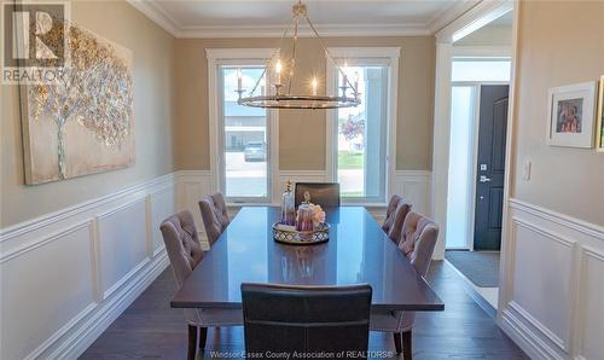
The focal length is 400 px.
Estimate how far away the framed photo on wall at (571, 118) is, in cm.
220.8
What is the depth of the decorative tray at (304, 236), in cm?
243.9
